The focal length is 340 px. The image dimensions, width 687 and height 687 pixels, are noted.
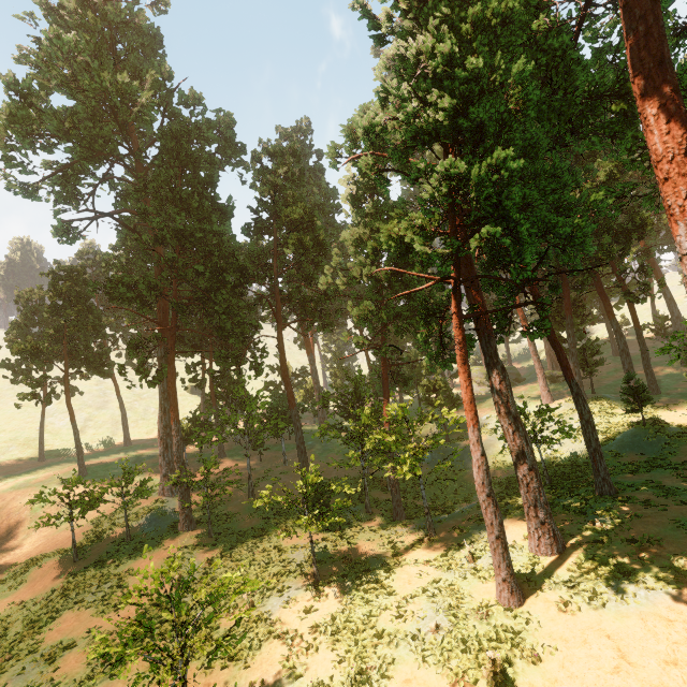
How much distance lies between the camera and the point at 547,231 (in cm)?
1085

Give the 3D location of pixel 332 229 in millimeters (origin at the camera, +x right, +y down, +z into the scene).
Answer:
(-1541, -15632, 46969)

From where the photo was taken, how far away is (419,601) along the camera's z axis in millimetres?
13305

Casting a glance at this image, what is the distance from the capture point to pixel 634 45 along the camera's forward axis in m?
9.05

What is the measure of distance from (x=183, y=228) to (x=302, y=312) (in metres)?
11.7

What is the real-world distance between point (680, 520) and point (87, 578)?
2907 centimetres

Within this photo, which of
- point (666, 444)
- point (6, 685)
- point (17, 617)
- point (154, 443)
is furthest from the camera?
point (154, 443)

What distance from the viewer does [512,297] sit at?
16.8 m

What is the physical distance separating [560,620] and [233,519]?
70.2 ft

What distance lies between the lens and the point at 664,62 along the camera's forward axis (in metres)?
8.68

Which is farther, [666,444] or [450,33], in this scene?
[666,444]

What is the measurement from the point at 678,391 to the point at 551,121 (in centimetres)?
3143

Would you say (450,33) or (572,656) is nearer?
(572,656)

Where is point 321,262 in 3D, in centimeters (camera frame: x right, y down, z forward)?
(-196, -720, 3053)

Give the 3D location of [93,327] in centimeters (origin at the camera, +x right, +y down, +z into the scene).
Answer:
(-2881, -180, 3966)

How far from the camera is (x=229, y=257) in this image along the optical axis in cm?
2692

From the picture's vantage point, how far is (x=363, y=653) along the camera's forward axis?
11383mm

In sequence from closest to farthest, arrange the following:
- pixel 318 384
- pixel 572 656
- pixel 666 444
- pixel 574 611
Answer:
pixel 572 656 < pixel 574 611 < pixel 666 444 < pixel 318 384

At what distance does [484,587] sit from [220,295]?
925 inches

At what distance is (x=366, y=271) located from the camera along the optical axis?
2005 centimetres

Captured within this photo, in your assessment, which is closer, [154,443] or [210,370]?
[210,370]

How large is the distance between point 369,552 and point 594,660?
10919 millimetres

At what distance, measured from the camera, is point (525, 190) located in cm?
1093
